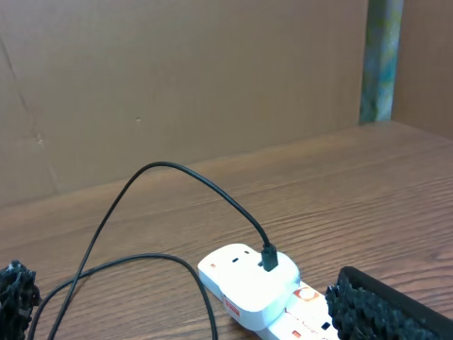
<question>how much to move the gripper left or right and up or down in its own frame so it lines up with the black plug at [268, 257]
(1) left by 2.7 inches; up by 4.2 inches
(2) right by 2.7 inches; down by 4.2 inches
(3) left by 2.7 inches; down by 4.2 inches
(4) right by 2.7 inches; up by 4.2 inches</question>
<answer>(2) right by 2.7 inches; down by 4.2 inches</answer>
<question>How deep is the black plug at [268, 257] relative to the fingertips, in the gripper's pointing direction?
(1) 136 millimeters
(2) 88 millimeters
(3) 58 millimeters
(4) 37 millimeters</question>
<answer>(1) 136 millimeters</answer>
